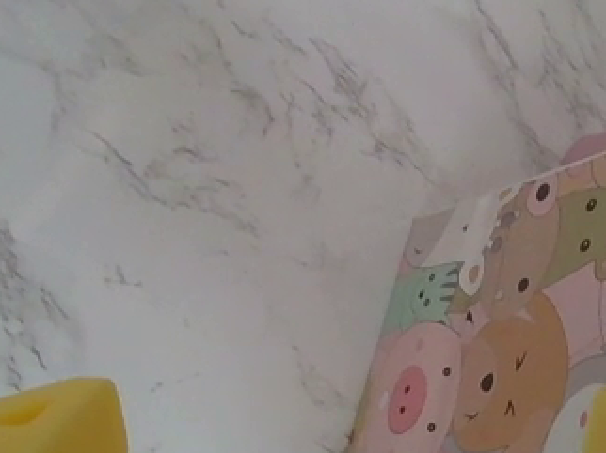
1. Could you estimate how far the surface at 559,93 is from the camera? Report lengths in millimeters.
Around 460 mm
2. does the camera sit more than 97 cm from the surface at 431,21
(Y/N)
N
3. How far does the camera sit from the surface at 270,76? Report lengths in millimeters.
Around 349 mm
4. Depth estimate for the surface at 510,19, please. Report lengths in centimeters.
Around 44.8 cm
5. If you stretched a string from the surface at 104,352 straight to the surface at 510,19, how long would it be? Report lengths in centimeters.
Around 31.6 cm
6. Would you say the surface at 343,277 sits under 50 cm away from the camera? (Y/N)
Y
